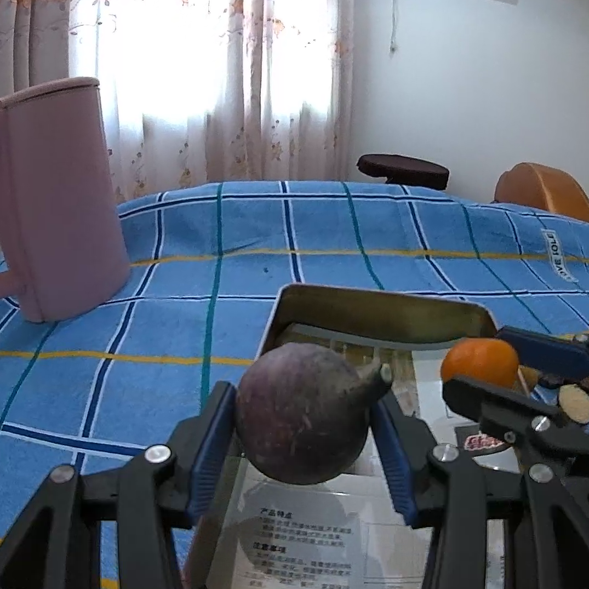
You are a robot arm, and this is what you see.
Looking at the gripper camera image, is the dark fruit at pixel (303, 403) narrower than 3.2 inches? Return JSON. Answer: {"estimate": true}
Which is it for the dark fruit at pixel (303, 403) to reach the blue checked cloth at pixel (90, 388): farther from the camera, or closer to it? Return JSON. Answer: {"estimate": "farther"}
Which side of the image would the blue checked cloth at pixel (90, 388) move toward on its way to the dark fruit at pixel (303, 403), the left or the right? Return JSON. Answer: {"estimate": "right"}
